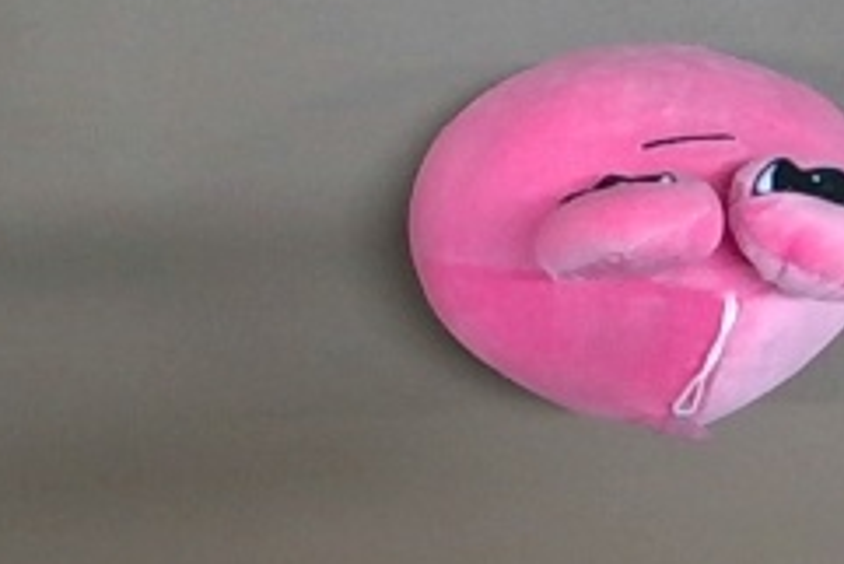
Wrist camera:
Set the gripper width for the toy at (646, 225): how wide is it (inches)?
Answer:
Maybe 6.3 inches.
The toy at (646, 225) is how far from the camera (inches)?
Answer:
The depth is 17.2 inches.
